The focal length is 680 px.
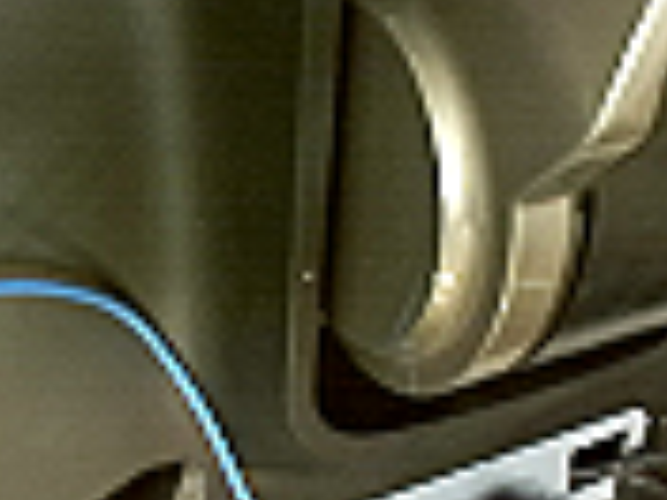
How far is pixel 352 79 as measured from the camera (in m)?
0.176

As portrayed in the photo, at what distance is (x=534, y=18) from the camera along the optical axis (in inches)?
5.49

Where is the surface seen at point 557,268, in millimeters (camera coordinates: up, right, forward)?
(-4, 51, 161)

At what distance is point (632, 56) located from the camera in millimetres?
128

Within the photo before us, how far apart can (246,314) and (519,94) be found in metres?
0.110

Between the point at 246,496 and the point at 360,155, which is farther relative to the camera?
the point at 246,496

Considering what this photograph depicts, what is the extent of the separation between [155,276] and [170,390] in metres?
0.042

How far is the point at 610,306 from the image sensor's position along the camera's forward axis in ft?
0.575

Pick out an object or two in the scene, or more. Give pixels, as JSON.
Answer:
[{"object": "blue cable", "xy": [125, 314]}]

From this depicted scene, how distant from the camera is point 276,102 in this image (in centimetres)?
17.9

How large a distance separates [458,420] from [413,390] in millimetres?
84

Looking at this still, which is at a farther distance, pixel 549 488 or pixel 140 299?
pixel 549 488

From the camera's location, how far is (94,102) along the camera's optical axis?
0.183 meters

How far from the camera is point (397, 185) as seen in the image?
6.69 inches

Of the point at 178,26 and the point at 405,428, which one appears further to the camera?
the point at 405,428

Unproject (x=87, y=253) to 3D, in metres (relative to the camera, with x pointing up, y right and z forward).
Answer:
(-0.001, -0.073, 0.196)

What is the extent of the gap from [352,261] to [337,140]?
3.4cm

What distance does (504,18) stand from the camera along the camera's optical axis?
144 millimetres
